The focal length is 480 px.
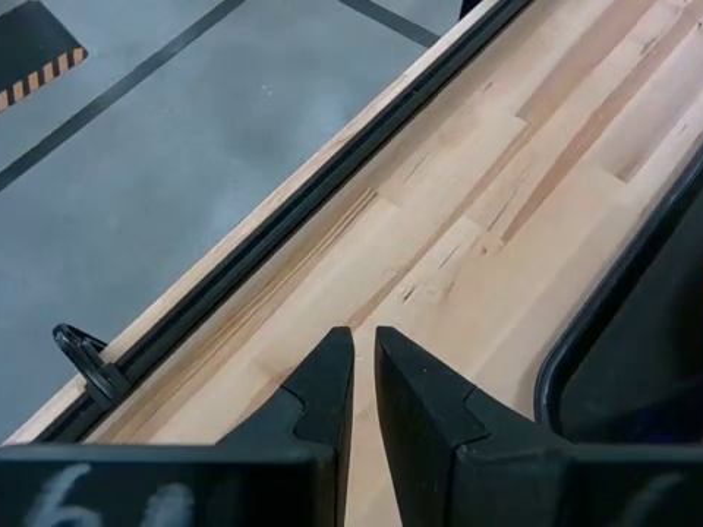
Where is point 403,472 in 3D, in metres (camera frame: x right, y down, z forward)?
(0.009, 0.037, 0.085)

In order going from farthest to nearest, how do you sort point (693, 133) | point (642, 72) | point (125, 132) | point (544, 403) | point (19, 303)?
1. point (125, 132)
2. point (19, 303)
3. point (642, 72)
4. point (693, 133)
5. point (544, 403)

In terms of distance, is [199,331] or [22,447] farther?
[199,331]

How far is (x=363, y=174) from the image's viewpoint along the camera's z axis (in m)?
0.430

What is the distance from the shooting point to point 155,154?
5.034ft

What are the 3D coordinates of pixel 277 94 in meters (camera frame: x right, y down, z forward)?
(-0.255, -0.579, 1.614)

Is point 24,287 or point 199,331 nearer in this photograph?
point 199,331

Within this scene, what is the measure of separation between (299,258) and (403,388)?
0.323 metres

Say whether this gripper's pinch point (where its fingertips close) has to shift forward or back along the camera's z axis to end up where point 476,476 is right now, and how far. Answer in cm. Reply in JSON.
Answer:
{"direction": "back", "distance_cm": 5.5}

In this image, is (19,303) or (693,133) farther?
(19,303)

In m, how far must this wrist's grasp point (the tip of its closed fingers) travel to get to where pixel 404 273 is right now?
0.281

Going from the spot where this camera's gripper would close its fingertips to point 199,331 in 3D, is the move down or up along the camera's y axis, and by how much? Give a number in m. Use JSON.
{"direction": "down", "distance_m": 0.034}

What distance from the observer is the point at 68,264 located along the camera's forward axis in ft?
4.529

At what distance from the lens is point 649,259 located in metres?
0.377

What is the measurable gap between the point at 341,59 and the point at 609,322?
5.000 ft

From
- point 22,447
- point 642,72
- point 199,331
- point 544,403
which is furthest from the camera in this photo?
point 642,72

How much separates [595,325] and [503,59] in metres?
0.283

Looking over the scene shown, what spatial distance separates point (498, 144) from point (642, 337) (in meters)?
0.199

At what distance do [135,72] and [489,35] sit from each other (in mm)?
1603

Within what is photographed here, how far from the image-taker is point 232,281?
1.256 feet

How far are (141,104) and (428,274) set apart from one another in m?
1.589

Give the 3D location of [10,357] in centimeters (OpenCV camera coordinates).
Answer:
(-95.5, 26.5, 126.3)

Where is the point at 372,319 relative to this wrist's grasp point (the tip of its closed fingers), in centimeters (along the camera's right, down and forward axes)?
(1.2, 2.4, 26.3)

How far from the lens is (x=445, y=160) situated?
1.422 ft

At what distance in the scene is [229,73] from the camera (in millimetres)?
1669

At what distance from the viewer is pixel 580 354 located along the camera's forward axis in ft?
1.135

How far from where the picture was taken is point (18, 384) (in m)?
1.230
